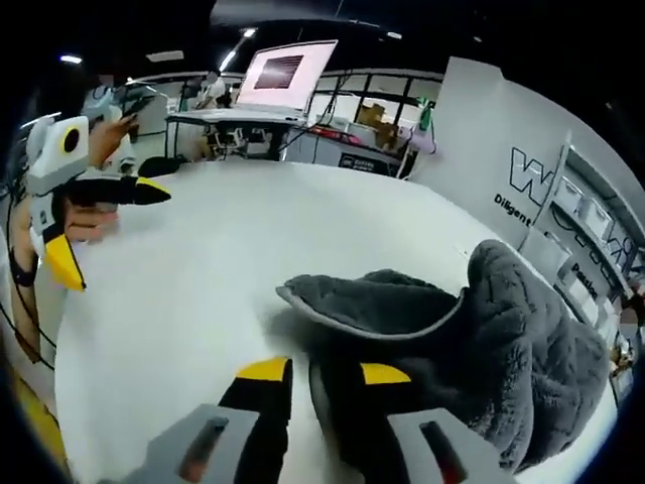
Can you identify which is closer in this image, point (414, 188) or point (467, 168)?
point (414, 188)

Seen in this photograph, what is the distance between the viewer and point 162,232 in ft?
0.624

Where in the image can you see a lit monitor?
(287, 73)

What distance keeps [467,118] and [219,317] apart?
2.997 metres

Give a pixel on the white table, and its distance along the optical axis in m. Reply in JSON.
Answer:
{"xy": [202, 262], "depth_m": 0.176}

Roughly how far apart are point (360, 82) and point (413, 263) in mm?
5003

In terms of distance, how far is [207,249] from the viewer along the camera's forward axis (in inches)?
7.53

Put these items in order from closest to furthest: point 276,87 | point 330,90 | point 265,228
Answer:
point 265,228 → point 276,87 → point 330,90

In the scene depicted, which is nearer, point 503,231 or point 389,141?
point 503,231

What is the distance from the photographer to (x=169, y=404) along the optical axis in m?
0.075

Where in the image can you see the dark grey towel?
(484,343)

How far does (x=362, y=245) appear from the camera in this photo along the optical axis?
0.280 meters

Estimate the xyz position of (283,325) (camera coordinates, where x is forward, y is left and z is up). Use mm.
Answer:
(151, 29, -50)

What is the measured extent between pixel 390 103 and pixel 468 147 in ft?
6.696

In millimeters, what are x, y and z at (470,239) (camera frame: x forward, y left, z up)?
(489, -409, 51)

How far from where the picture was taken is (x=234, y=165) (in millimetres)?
438

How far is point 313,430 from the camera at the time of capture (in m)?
0.093

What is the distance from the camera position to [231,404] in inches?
2.39

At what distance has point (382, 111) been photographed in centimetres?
230.6

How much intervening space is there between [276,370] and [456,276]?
0.305 metres
